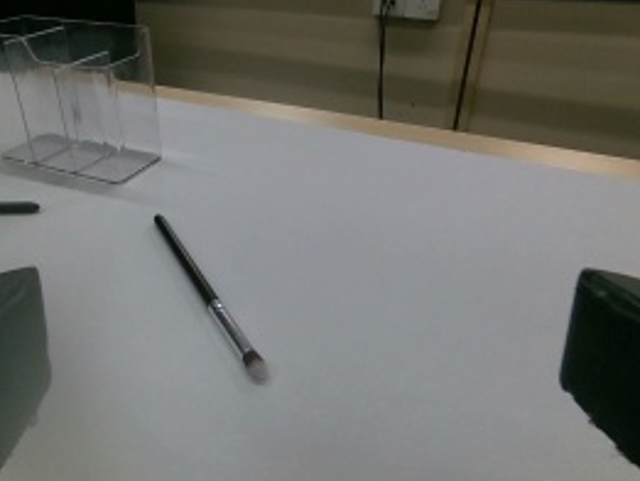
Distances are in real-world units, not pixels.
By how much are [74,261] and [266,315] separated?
121 millimetres

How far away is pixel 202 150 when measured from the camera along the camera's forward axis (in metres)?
0.434

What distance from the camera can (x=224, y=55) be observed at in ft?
5.396

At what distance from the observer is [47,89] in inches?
13.94

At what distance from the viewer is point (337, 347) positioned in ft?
0.812

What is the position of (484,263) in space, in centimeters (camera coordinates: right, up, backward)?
(9.1, -1.3, -31.3)

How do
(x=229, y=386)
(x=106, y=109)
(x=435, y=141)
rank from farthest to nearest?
(x=435, y=141), (x=106, y=109), (x=229, y=386)

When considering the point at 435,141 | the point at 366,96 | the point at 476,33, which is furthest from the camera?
the point at 366,96

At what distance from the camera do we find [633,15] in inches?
51.50

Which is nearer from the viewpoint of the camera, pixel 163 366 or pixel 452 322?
pixel 163 366

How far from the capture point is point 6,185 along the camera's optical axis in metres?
0.369

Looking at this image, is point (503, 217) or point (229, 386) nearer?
point (229, 386)

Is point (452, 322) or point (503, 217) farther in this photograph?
point (503, 217)

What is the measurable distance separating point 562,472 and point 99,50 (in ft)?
1.282

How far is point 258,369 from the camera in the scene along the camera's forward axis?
0.232 m

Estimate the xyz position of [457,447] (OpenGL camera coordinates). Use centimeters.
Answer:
(5.0, -7.7, -20.4)

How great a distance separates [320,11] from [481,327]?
1.407m

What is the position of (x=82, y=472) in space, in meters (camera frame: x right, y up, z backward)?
(-0.086, -0.084, -0.182)

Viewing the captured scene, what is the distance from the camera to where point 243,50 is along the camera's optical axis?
161.8 centimetres

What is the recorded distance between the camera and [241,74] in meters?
1.660

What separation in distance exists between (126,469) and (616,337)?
168 millimetres

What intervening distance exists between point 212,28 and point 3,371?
1711mm

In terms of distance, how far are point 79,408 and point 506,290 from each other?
21.6 cm
